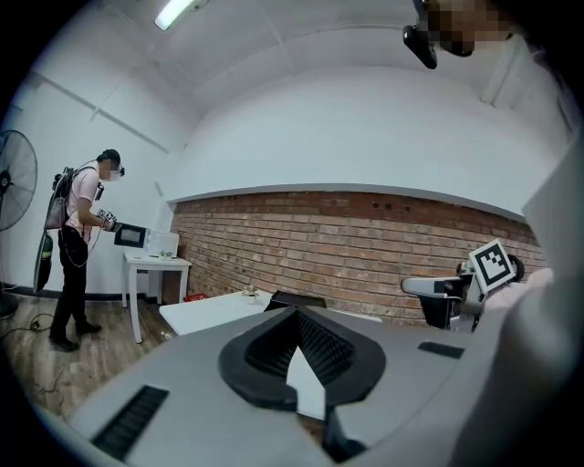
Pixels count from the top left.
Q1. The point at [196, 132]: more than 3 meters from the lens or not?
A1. no

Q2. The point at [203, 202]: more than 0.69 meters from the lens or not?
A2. yes

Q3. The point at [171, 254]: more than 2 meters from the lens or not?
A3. no

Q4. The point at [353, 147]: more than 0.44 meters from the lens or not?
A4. yes

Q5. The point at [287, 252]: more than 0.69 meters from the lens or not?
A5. yes

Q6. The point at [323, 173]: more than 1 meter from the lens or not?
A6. no

